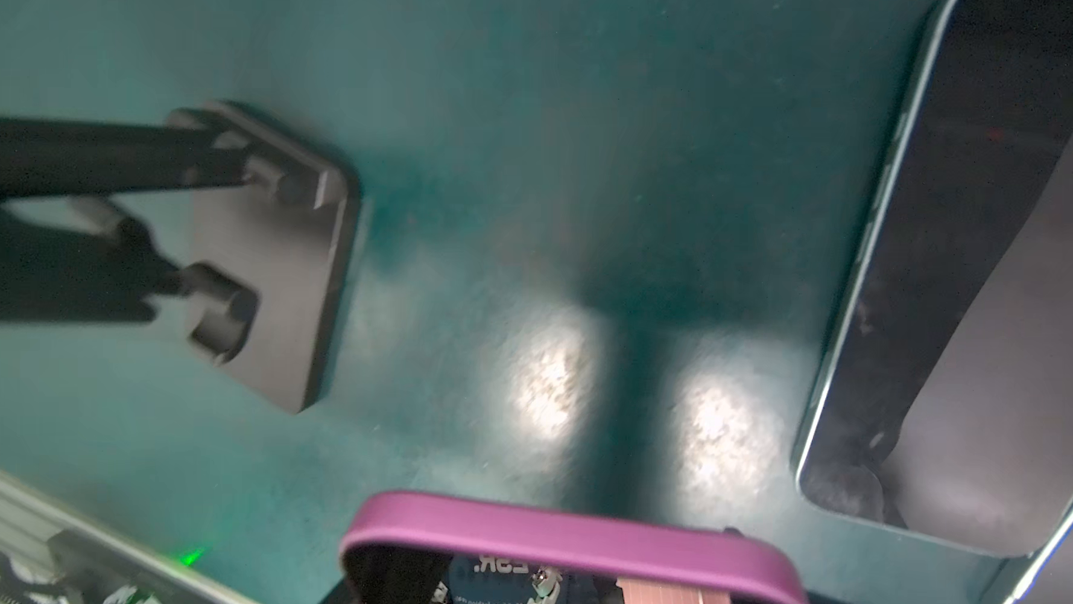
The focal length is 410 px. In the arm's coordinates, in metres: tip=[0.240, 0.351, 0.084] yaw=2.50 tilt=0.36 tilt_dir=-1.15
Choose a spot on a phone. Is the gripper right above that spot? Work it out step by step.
Phone: pixel (965, 405)
Where the gripper would land: (613, 407)
Gap right in the image ≈ 0.107 m
Gap up in the image ≈ 0.015 m
Image right, in the arm's axes = (cos(yaw), sin(yaw)) = (cos(2.50), sin(2.50)) = (-0.801, 0.598)
Image up, in the arm's axes = (-sin(yaw), cos(yaw)) = (-0.598, -0.801)
Move = gap right × image right + gap up × image up = 0.107 × (-0.801, 0.598) + 0.015 × (-0.598, -0.801) = (-0.095, 0.052) m
Goal = tip + move = (0.240, 0.351) + (-0.095, 0.052) = (0.145, 0.403) m
Distance to move = √((-0.095)² + 0.052²) = 0.108 m
Lined up (within 0.02 m)? 0.108 ≥ 0.02, so no
